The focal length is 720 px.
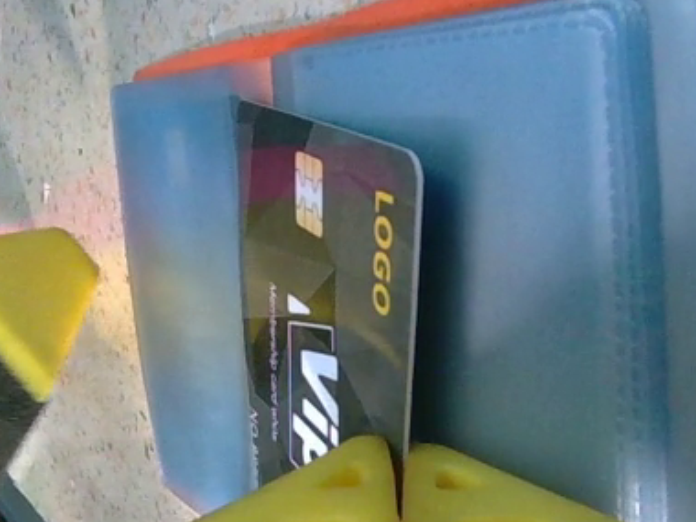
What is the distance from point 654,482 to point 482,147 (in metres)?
0.04

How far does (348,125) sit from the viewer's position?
0.320ft

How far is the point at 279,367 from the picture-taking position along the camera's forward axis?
0.386ft

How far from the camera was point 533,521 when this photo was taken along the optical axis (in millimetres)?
71

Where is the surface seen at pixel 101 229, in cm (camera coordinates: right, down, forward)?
(-7.0, -0.9, 20.9)

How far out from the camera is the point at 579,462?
76 mm

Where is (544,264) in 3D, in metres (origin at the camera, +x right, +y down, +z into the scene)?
(0.021, 0.000, 0.074)

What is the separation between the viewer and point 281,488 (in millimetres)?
80

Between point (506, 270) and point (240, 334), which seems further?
point (240, 334)

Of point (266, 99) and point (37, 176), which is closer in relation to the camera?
point (266, 99)

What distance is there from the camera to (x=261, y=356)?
0.404 ft

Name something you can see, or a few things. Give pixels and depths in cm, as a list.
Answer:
- black card (337, 301): 10.0 cm

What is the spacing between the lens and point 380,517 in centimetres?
7.2

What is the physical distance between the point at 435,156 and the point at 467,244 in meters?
0.01

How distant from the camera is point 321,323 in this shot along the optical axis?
105 millimetres

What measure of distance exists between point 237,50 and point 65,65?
0.10 metres

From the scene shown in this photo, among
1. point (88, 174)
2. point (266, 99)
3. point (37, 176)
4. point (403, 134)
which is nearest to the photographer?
point (403, 134)
